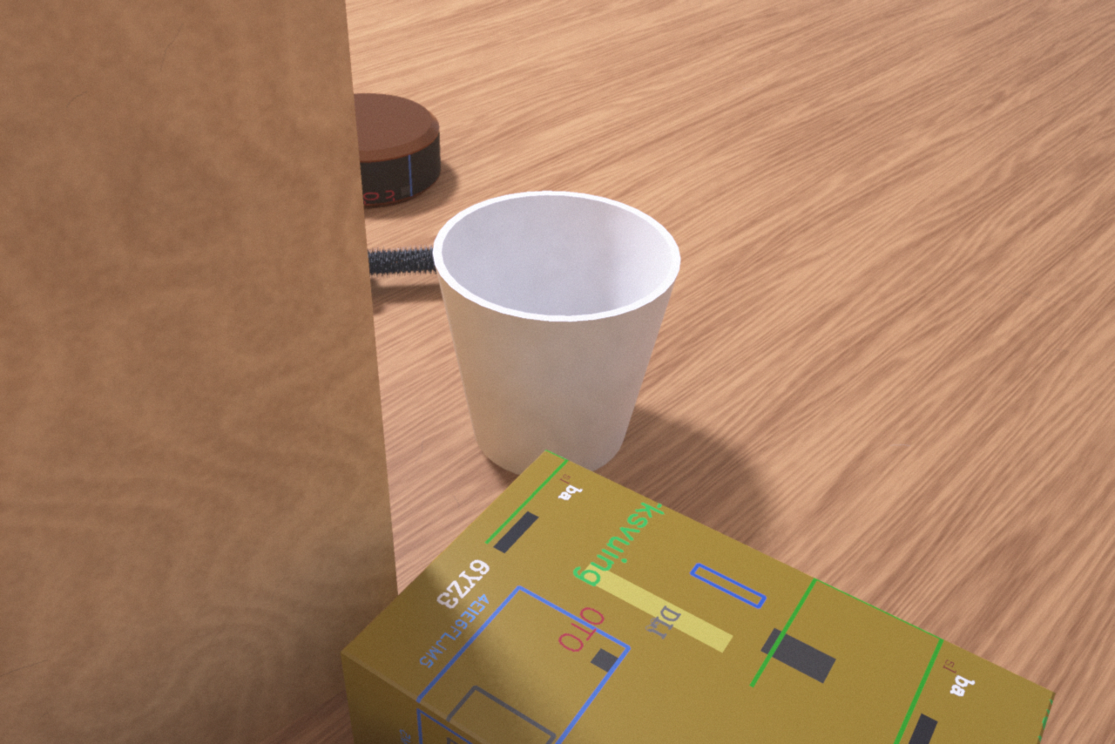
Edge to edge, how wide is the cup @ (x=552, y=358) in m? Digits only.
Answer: 0.080
